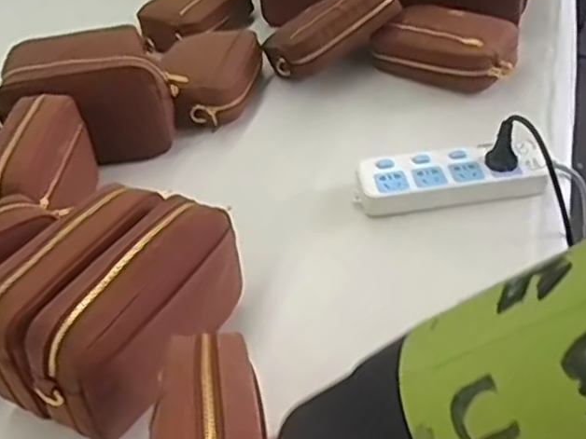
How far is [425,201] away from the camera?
699 millimetres

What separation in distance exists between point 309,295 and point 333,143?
1.106ft

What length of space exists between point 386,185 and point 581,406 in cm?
53.5

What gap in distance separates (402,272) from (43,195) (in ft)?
1.158

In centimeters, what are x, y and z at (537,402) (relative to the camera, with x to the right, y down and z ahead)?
(6.8, 5.1, 18.9)

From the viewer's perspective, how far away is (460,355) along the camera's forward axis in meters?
0.210

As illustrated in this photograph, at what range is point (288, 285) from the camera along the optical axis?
65.9 centimetres

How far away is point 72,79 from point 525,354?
662mm

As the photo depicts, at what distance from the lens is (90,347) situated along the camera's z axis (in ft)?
1.620

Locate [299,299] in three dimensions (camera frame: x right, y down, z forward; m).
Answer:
(0.006, 0.077, 0.656)

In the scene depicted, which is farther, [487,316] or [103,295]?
[103,295]

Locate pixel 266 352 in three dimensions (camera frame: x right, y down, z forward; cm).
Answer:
(-2.3, 11.9, 61.6)

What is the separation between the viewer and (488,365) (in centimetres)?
20.0

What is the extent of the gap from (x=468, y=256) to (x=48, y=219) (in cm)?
39.7

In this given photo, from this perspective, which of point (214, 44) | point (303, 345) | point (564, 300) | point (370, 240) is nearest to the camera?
point (564, 300)

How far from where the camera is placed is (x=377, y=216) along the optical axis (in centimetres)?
70.8

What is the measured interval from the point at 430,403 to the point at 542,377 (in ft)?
0.128

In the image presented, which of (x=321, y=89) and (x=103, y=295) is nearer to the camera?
(x=103, y=295)

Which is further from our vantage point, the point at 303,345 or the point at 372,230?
the point at 372,230

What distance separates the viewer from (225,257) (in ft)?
1.934

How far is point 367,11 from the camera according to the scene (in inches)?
34.00

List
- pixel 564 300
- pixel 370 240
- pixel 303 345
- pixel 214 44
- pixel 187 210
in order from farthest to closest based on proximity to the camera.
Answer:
pixel 214 44 → pixel 370 240 → pixel 303 345 → pixel 187 210 → pixel 564 300

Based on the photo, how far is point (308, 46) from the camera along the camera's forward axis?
87.2 centimetres
